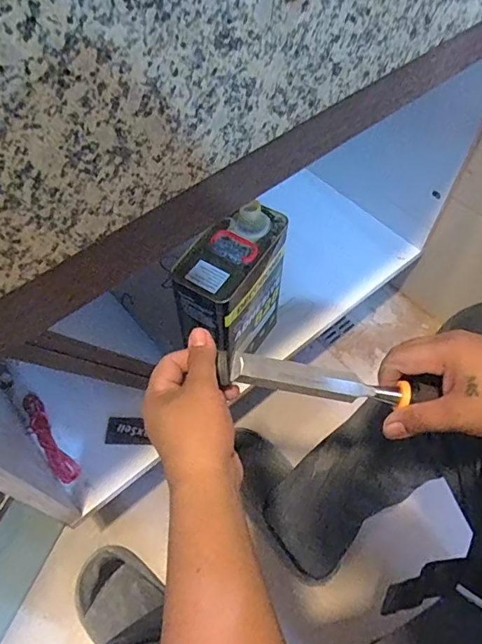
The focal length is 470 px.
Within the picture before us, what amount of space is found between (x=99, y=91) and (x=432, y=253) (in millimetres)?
839

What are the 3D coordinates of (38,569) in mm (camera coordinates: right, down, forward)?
(-340, 417, 795)

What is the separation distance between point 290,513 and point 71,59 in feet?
2.188

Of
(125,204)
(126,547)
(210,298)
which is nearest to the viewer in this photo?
(125,204)

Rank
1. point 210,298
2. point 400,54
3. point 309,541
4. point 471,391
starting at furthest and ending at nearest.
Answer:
1. point 309,541
2. point 210,298
3. point 400,54
4. point 471,391

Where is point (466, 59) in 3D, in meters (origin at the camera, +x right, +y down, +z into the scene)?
(0.271, -0.314, 0.565)

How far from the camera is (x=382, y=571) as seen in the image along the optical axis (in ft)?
2.508

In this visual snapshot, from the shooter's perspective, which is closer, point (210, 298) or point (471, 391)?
point (471, 391)

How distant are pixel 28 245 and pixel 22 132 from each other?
6.6cm

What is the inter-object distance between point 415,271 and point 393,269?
0.320ft

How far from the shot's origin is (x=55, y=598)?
756 millimetres

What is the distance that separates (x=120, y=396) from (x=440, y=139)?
2.226 feet

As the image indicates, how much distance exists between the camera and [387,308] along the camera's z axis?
1.059 meters

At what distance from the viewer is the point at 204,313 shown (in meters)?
0.613

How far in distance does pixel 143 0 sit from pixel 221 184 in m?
0.182

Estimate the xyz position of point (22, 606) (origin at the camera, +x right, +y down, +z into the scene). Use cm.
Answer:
(-35.6, 46.2, 76.7)

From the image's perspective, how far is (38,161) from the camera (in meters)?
0.232

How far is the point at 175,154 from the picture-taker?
290 mm

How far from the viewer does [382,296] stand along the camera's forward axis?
1.075m

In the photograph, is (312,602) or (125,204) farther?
(312,602)

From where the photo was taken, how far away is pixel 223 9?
0.244 metres

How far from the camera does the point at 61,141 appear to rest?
233mm

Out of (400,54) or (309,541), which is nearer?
(400,54)
